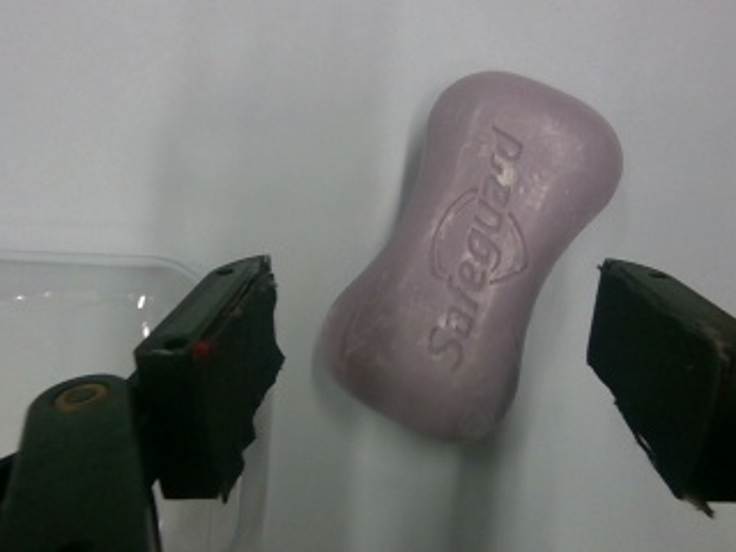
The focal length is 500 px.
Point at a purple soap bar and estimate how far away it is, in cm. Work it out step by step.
Pixel: (523, 155)
Endpoints: (391, 415), (553, 90)
Apparent size = sqrt((553 - 391)^2 + (415 - 90)^2) = 363 px
Physical size ≈ 8.8 cm
Depth = focal length * physical size / apparent size = 500 * 8.8 / 363 = 12.1 cm
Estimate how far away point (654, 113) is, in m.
0.145
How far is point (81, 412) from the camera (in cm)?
6.4
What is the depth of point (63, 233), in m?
0.158
